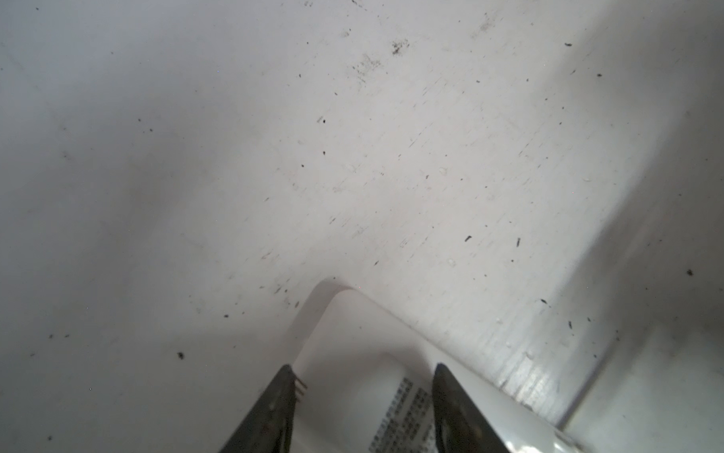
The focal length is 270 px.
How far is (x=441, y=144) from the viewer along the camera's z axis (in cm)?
13.2

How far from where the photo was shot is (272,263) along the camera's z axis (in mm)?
121

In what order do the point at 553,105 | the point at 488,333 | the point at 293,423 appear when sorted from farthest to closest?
1. the point at 553,105
2. the point at 488,333
3. the point at 293,423

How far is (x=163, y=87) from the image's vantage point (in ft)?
0.445

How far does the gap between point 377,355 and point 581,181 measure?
12.4cm

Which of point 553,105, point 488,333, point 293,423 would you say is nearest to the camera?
point 293,423

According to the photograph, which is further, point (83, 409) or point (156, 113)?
point (156, 113)

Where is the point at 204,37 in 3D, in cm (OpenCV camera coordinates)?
(-8.3, -9.4, 14.1)

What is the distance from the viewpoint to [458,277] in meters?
0.120

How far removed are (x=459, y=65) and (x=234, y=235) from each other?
140 millimetres

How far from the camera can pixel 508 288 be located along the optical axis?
0.120m

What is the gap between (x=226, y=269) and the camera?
0.393 ft

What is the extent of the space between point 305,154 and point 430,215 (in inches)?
2.59

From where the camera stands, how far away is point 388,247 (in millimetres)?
122

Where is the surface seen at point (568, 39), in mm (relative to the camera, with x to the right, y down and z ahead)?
(114, -96, 146)

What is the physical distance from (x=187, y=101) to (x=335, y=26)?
0.280 feet

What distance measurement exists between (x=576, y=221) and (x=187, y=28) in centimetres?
21.8

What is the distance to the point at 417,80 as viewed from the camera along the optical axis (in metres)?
0.139

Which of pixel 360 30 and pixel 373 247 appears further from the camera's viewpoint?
pixel 360 30

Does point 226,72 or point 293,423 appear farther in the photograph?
point 226,72

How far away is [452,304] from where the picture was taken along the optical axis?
0.389 ft

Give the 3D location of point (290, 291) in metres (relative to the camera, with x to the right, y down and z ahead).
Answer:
(-0.031, 0.027, 0.119)

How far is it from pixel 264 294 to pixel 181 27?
0.461 feet
